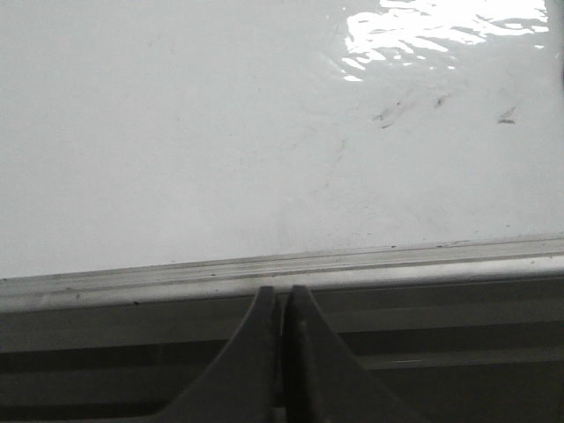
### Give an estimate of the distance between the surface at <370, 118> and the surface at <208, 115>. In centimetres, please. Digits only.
9.4

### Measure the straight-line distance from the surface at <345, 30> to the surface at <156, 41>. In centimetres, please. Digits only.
11.5

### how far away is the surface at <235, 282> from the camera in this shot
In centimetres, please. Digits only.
23.4

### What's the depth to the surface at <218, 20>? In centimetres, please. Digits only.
26.4

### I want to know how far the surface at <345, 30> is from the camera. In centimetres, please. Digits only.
25.2

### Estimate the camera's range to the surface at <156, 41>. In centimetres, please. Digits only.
26.8

